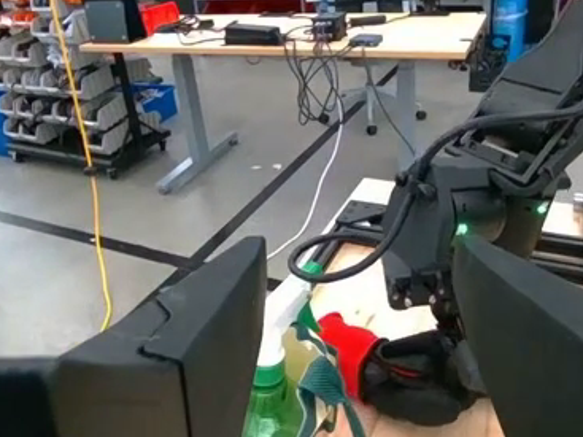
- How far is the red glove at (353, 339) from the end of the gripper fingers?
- ~392 mm
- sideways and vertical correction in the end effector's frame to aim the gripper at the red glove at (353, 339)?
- right by 22 mm and down by 251 mm
